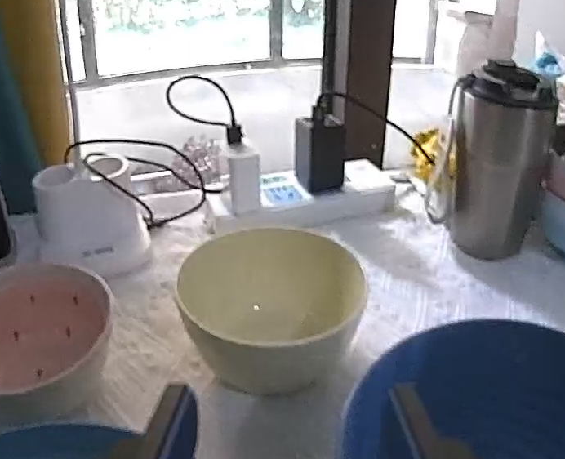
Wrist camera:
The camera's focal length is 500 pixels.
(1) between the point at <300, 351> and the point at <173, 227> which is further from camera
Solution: the point at <173, 227>
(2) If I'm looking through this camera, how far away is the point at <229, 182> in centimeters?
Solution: 43.0 cm
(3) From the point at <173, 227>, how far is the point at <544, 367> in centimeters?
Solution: 34.3 cm
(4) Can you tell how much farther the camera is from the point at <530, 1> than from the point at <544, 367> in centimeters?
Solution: 174.9 cm
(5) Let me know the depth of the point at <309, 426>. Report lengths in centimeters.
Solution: 27.6 cm
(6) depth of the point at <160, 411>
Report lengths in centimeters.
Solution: 10.2 cm
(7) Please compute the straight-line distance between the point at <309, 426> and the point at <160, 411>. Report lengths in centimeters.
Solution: 19.4 cm
